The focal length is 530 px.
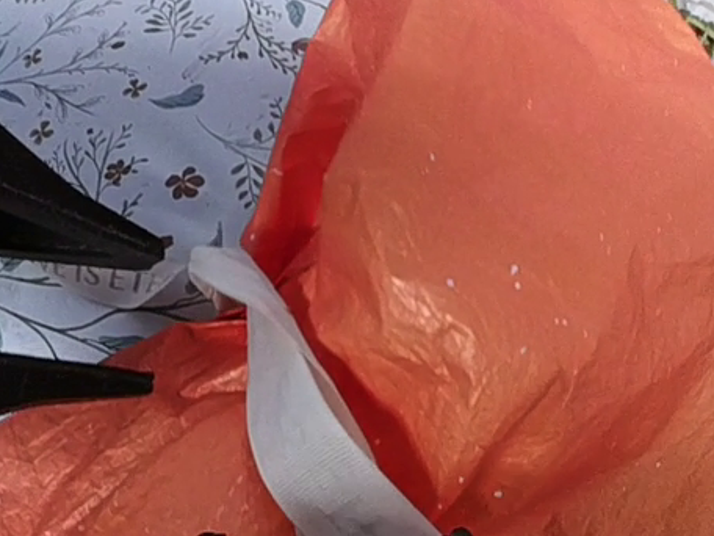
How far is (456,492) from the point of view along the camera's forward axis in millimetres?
105

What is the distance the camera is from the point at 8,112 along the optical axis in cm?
24.2

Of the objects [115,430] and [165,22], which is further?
[165,22]

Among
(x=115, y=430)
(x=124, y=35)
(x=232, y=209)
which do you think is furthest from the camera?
(x=124, y=35)

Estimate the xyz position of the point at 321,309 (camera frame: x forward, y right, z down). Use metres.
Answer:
(0.122, -0.008, 0.009)

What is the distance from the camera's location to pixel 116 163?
22.9 centimetres

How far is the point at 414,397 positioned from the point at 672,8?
13.9 cm

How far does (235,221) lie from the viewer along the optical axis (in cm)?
21.8

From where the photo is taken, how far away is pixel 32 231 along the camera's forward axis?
13.5cm

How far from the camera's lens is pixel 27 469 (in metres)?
0.129

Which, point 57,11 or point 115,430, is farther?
point 57,11

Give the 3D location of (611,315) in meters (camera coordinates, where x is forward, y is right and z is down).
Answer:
(0.104, 0.054, 0.010)

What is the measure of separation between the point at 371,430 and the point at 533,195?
0.061m

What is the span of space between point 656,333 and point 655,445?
0.038m

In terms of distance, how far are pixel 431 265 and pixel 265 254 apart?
8.3 centimetres

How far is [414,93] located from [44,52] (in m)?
0.255

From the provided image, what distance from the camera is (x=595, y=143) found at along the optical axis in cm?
11.5

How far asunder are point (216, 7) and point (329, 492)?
10.28 inches

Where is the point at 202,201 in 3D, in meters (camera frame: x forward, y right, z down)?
(0.222, -0.066, -0.029)

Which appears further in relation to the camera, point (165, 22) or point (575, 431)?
point (165, 22)

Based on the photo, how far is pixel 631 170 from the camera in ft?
0.373

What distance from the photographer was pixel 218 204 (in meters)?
0.221

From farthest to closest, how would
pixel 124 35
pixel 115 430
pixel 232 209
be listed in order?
pixel 124 35 > pixel 232 209 > pixel 115 430
